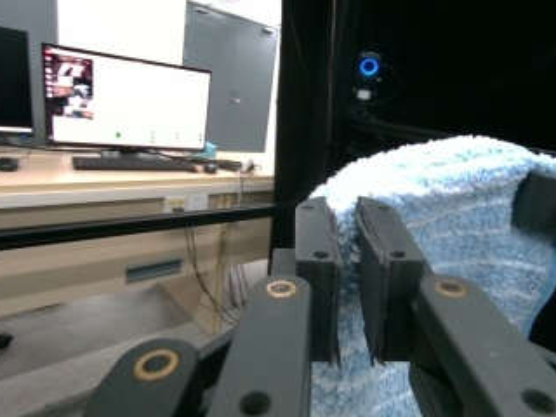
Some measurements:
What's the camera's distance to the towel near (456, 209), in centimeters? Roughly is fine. 16 cm
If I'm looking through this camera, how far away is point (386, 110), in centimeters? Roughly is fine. 127 cm
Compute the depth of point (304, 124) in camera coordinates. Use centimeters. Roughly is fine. 131 cm
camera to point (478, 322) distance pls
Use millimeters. 61 mm
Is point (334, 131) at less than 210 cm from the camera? yes
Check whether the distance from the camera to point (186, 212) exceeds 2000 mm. no
